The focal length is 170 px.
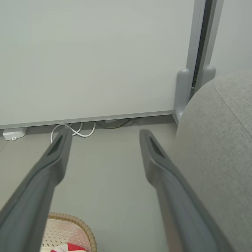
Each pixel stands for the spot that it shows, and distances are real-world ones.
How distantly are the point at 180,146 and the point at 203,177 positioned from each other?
12.1 cm

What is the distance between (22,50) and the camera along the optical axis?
49.7 cm

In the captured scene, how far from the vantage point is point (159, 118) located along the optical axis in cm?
77.6

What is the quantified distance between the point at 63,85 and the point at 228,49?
0.543 meters

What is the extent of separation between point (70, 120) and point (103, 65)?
273 mm

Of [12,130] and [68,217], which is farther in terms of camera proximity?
[12,130]

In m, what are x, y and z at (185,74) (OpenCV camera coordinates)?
(0.196, -0.170, 0.584)

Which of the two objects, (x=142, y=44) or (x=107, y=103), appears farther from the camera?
(x=107, y=103)

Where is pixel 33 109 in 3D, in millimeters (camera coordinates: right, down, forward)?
(-368, -65, 642)

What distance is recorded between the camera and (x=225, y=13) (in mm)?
478

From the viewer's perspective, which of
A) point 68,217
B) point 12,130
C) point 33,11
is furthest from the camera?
point 12,130

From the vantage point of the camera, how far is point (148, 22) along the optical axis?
1.568 ft

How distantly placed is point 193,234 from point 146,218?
45.5 centimetres

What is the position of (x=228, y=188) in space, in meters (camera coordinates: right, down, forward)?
(0.113, 0.069, 0.198)

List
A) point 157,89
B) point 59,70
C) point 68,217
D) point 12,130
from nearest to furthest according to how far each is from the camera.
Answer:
point 68,217, point 59,70, point 157,89, point 12,130

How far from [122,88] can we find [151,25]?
0.210 meters

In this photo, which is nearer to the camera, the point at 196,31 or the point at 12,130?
the point at 196,31

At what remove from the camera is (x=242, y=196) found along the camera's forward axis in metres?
0.179

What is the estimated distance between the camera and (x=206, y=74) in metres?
0.592

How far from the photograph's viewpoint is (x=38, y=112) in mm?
650

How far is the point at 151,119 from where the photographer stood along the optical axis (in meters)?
0.776

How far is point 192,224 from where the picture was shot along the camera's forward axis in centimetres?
5.9

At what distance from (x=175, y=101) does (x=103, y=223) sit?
0.474m
